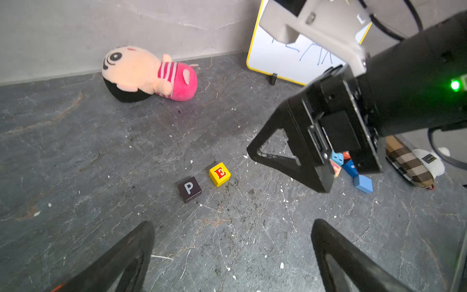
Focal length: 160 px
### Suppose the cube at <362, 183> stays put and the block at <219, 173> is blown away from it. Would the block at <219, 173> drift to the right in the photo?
no

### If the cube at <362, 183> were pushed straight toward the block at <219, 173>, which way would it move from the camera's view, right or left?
left

